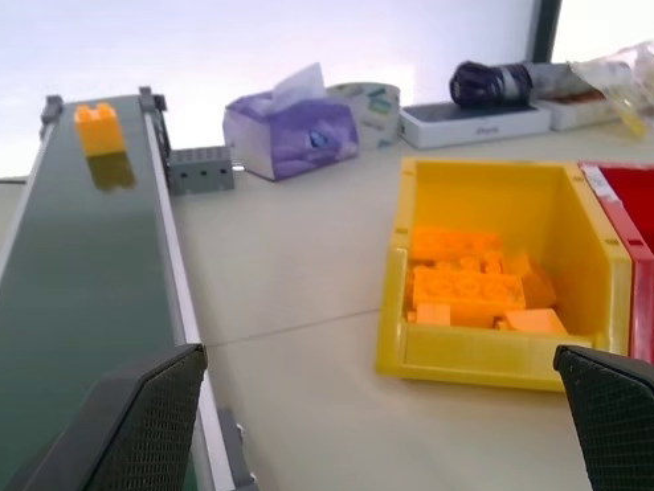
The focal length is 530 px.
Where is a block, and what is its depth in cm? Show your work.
Pixel: (97, 125)
Opposite edges: (96, 106), (103, 154)
Size in the image = sqrt((103 - 96)^2 + (154 - 106)^2) = 49 px
Real size ≈ 4.2 cm
Distance = focal length * real size / size in the image = 530 * 4.2 / 49 = 45.4 cm
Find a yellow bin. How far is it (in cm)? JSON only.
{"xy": [506, 270], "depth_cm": 33.8}
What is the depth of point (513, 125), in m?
0.620
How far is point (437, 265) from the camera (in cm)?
34.9
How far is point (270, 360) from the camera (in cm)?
30.9
